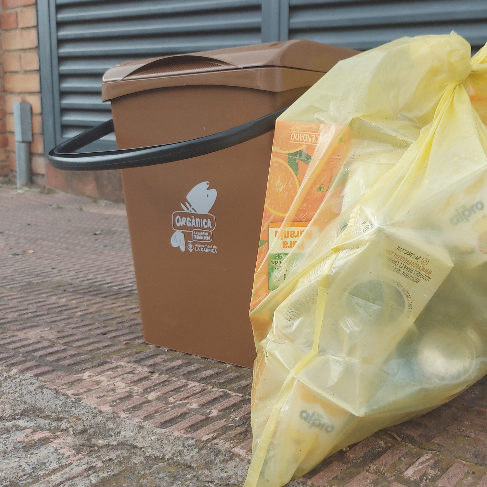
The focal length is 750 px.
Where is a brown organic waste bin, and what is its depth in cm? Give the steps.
Location: (198, 187)
Endpoints: (177, 350), (215, 51)
Size in pixels = √((215 - 177)² + (350 - 51)²) = 301 px
Actual size ≈ 29.0 cm
Depth = focal length × actual size / size in pixels = 750 × 29.0 / 301 = 72.3 cm
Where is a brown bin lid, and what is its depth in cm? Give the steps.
Location: (228, 68)
Endpoints: (102, 79), (356, 52)
Size in pixels = √((356 - 102)² + (79 - 52)²) = 255 px
Actual size ≈ 23.4 cm
Depth = focal length × actual size / size in pixels = 750 × 23.4 / 255 = 68.8 cm
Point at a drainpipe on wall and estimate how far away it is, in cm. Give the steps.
Location: (22, 141)
Endpoints: (22, 102), (23, 185)
Size in pixels = √((23 - 22)² + (185 - 102)²) = 83 px
Actual size ≈ 21.7 cm
Depth = focal length × actual size / size in pixels = 750 × 21.7 / 83 = 196.1 cm
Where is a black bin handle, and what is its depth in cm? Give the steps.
Location: (151, 152)
Endpoints: (49, 161), (273, 127)
Size in pixels = √((273 - 49)² + (161 - 127)²) = 227 px
Actual size ≈ 19.8 cm
Depth = focal length × actual size / size in pixels = 750 × 19.8 / 227 = 65.4 cm
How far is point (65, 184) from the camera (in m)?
1.941
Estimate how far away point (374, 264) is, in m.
0.539
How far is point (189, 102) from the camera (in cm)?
70.6
